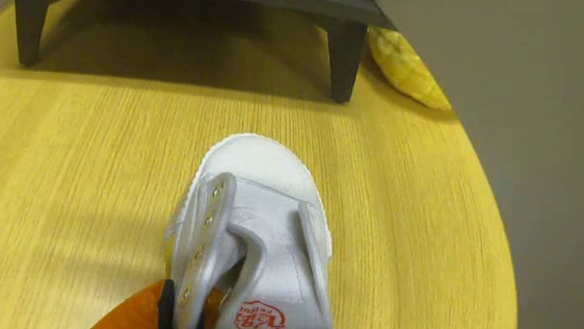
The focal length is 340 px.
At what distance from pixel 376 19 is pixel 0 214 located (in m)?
0.336

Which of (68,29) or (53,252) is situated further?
(68,29)

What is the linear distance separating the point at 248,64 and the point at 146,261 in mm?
258

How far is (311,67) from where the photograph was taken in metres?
0.384

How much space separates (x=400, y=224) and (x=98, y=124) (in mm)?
277

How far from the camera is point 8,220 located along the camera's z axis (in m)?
0.178

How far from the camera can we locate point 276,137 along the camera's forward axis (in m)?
0.299

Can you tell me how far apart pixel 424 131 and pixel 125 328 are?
36.2 centimetres

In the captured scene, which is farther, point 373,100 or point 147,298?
point 373,100

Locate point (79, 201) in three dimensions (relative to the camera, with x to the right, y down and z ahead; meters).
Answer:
(-0.149, 0.032, 0.207)

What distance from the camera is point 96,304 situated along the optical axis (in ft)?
0.560

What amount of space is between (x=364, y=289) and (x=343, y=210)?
74mm

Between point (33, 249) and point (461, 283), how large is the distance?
0.346 metres

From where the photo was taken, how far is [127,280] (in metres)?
0.188

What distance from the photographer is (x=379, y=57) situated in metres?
0.385

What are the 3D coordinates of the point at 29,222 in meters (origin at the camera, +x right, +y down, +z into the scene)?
(-0.179, 0.050, 0.183)

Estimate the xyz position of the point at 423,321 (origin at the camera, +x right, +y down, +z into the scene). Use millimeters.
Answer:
(116, 139, 233)

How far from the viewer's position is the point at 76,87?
268 millimetres

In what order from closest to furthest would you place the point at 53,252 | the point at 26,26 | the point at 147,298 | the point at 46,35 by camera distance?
the point at 147,298
the point at 53,252
the point at 26,26
the point at 46,35

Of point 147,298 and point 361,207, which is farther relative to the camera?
point 361,207

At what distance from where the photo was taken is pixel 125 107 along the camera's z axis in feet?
0.888

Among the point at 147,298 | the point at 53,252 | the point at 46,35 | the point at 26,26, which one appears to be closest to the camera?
the point at 147,298

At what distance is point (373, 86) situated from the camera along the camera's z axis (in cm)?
39.5
